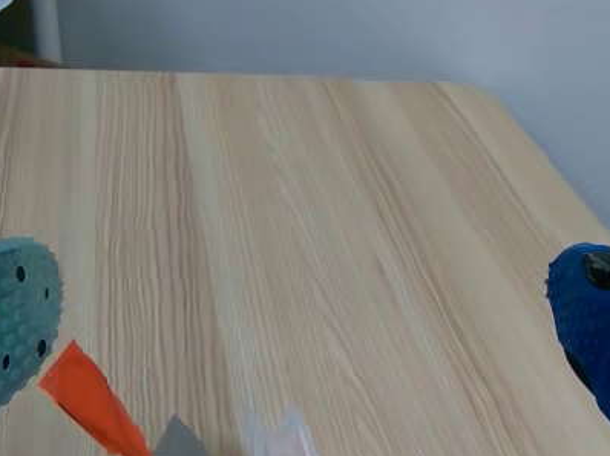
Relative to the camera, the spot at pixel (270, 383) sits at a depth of 398 mm.
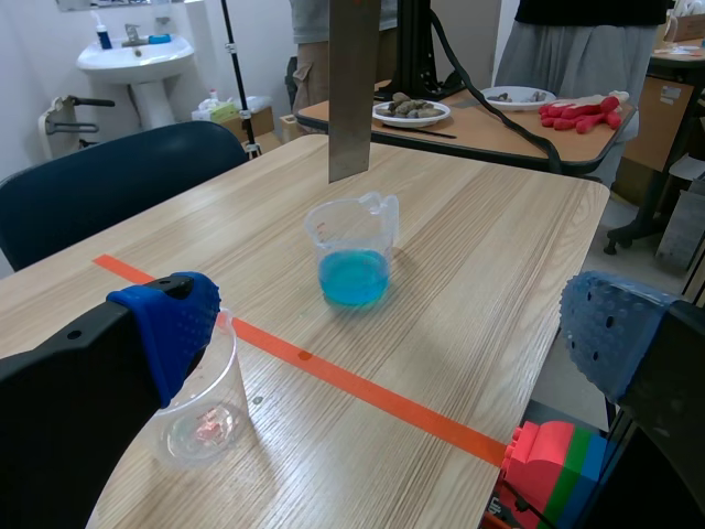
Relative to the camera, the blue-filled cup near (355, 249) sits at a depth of 417 mm.
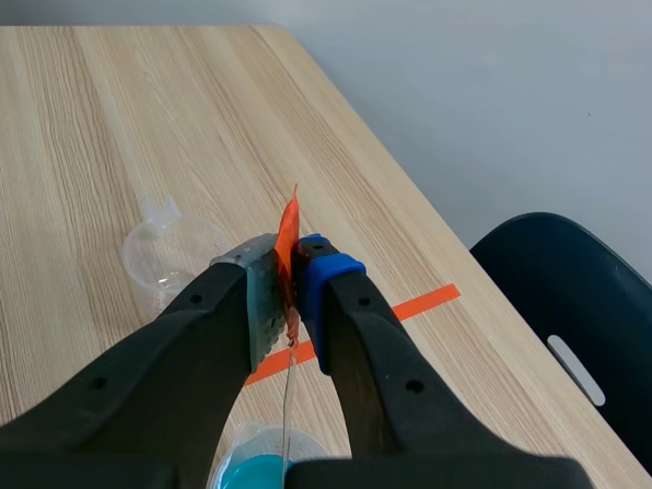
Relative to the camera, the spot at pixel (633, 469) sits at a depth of 468 mm.
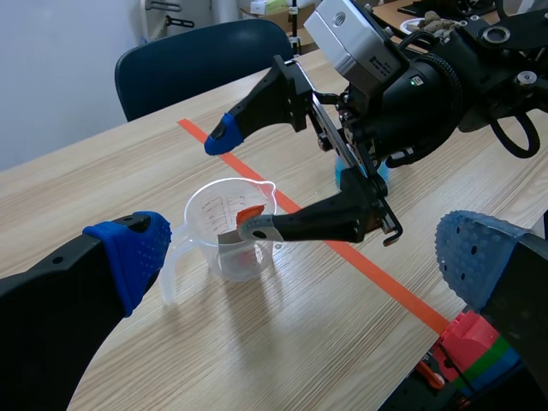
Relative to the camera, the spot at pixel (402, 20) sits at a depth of 956 mm.
